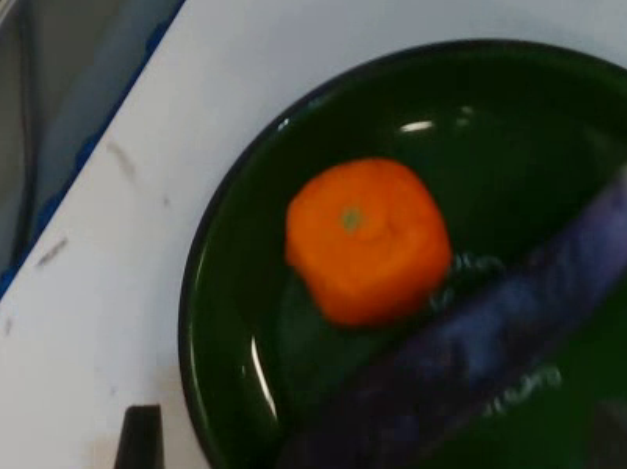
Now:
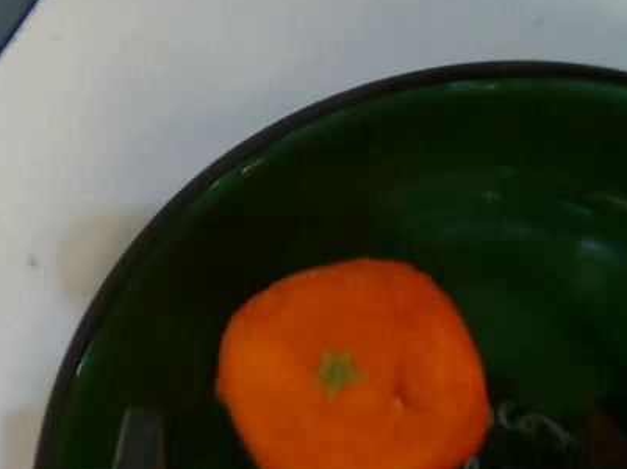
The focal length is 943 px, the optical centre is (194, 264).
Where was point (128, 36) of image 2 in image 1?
[217, 56]
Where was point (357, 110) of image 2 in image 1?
[362, 77]
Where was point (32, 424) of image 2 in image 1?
[174, 299]
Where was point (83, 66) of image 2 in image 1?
[190, 77]
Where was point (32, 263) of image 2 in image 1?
[165, 202]
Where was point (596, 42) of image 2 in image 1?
[515, 26]
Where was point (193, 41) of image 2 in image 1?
[258, 54]
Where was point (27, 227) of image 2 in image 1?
[162, 179]
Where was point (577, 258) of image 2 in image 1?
[511, 156]
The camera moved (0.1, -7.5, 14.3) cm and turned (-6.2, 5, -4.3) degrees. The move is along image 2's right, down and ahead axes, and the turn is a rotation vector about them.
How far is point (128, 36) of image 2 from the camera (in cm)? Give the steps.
Match in image 1: (217, 56)
Lens distortion: small
With the camera's turn undone = (217, 56) rotated by (6.2, -5, 4.3) degrees = (154, -55)
Disparity in y = -55 - 36 = -91 px
Pixels from centre = -55 - 264 = -319 px
Depth = (focal length × move down - pixels from centre × move ahead) / disparity = (943 × (-7.5) - (-319) × 14.3) / (-91) = (-7072.5 - (-4561.7)) / (-91) = -2510.8 / (-91) = 27.6 cm
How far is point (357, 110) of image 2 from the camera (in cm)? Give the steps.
Match in image 1: (362, 77)
Lens distortion: small
With the camera's turn undone = (362, 77) rotated by (6.2, -5, 4.3) degrees = (299, -18)
Disparity in y = -18 - 110 = -128 px
Pixels from centre = -18 - 264 = -282 px
Depth = (focal length × move down - pixels from centre × move ahead) / disparity = (943 × (-7.5) - (-282) × 14.3) / (-128) = (-7072.5 - (-4032.6)) / (-128) = -3039.9 / (-128) = 23.7 cm
